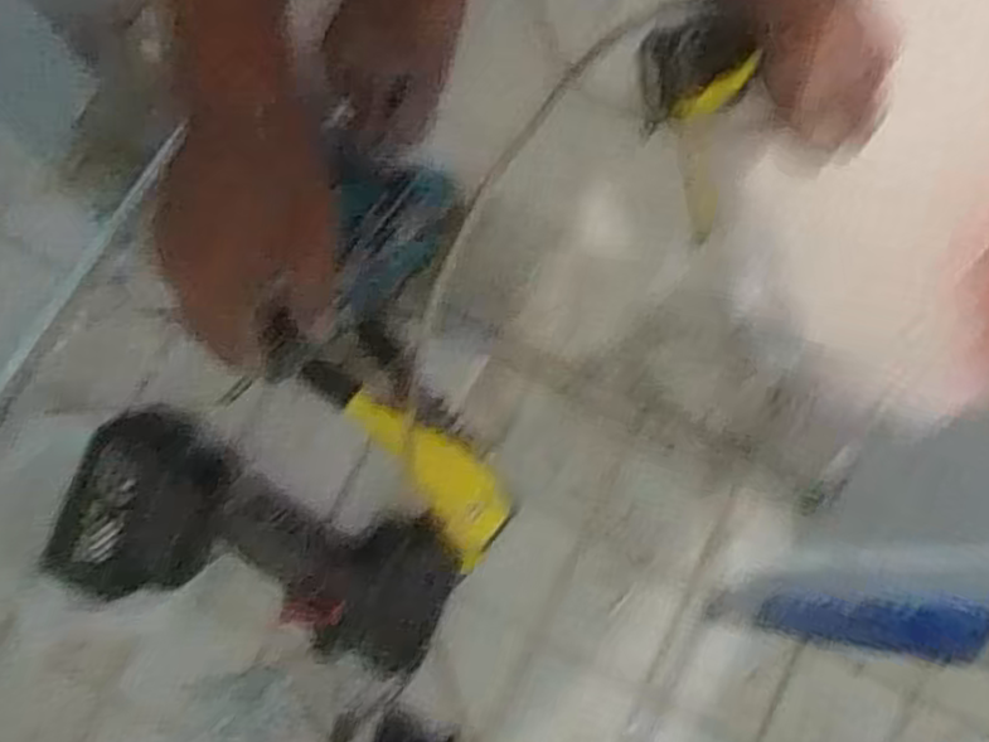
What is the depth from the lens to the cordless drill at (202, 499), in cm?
62.3
